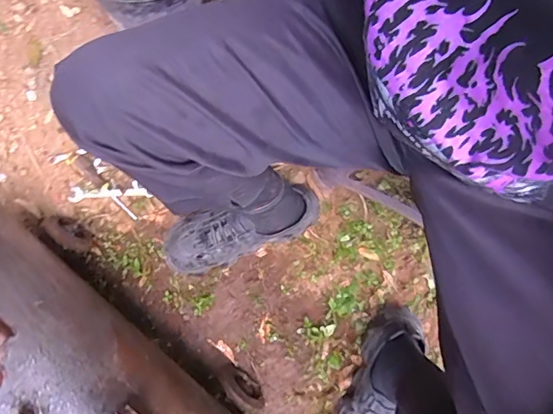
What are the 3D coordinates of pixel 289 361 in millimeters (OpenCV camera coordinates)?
(23, 288, 852)

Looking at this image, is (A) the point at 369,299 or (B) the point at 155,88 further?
(A) the point at 369,299

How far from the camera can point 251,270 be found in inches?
34.60

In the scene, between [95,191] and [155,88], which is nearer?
[155,88]

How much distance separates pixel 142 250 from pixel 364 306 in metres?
0.440

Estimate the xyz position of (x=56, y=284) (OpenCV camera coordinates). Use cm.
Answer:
(-31.7, 11.2, 64.2)

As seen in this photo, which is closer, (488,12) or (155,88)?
(488,12)

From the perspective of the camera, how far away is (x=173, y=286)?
34.18 inches

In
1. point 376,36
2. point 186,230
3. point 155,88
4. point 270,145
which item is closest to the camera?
point 376,36

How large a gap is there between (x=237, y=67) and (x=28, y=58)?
27.54 inches

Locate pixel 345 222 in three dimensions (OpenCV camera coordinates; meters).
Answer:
(0.133, 0.031, 0.881)

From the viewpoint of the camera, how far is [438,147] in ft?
1.133

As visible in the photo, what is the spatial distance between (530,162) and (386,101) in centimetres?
12.1

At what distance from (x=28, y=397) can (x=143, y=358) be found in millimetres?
147

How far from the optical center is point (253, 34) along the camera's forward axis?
44.1cm

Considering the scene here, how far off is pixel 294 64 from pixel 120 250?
57.4 cm

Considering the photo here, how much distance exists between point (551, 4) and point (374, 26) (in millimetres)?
121

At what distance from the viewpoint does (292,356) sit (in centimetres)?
85.2

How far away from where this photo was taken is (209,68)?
1.402 ft

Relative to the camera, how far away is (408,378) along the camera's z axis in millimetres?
653

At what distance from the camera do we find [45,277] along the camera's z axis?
2.109 ft

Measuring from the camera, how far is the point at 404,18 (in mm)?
312

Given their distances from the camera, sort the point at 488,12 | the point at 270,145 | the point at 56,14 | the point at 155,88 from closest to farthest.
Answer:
1. the point at 488,12
2. the point at 155,88
3. the point at 270,145
4. the point at 56,14
